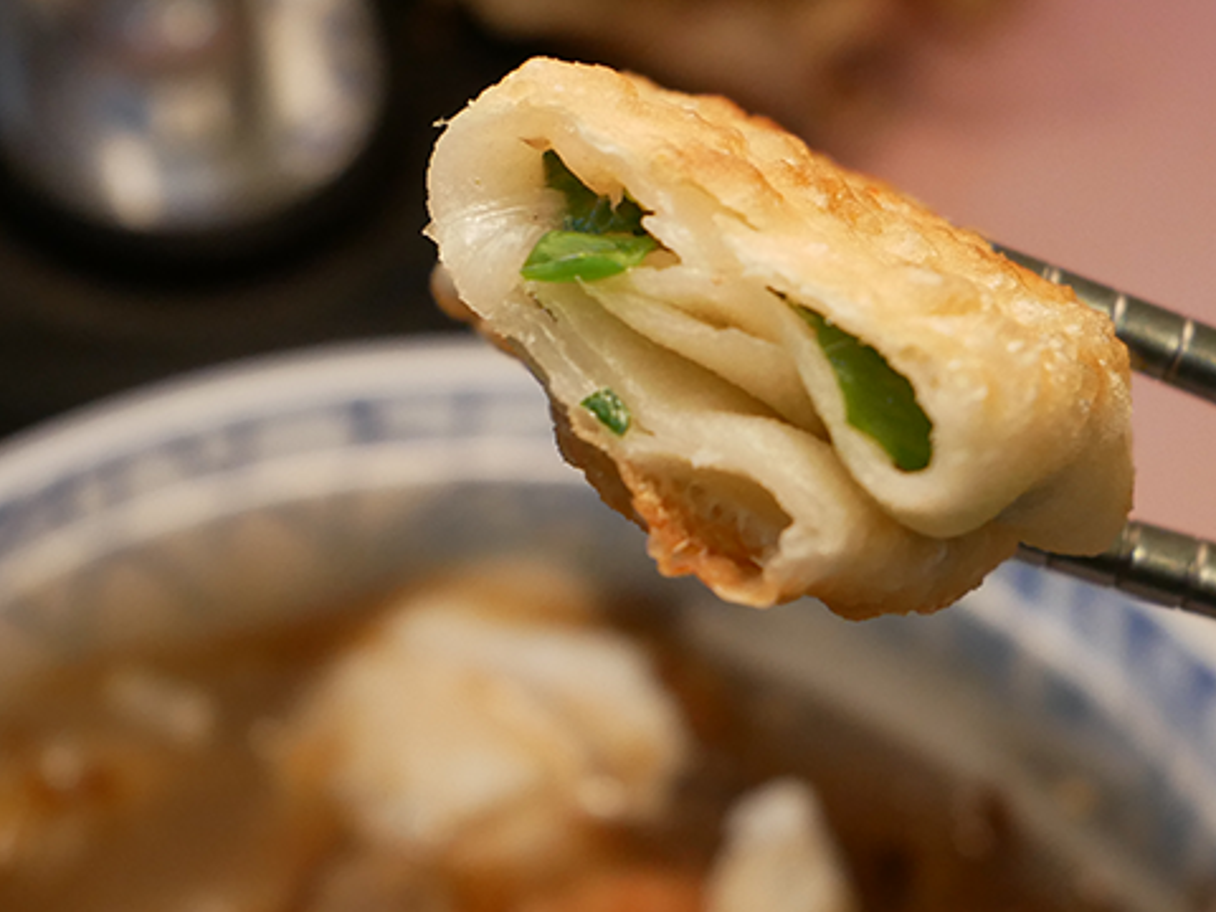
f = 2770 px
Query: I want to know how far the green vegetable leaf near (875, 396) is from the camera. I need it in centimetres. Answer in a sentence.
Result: The green vegetable leaf near (875, 396) sits about 19.0 centimetres away.
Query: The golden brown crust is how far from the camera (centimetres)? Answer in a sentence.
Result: The camera is 18.7 centimetres from the golden brown crust.
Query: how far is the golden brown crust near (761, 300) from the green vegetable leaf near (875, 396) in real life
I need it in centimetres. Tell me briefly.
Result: Just about 1.0 centimetres.
